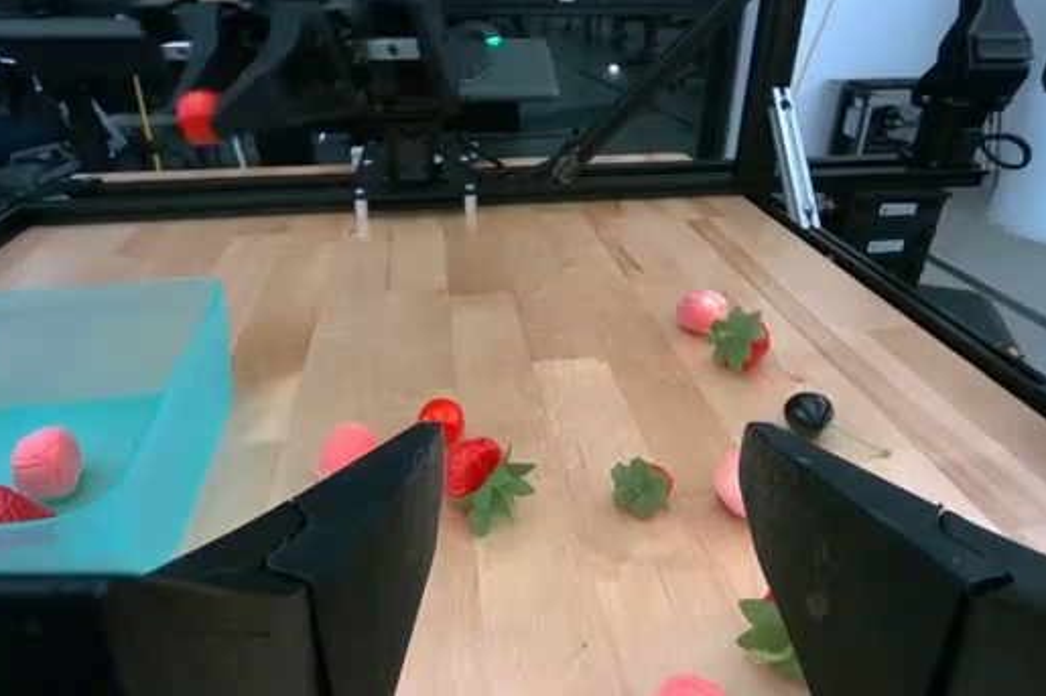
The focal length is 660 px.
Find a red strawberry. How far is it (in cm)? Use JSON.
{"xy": [740, 333], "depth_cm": 39.7}
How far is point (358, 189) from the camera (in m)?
0.642
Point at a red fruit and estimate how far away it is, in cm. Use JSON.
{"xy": [478, 453], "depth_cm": 29.4}
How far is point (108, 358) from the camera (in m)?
0.373
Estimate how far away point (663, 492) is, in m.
0.291
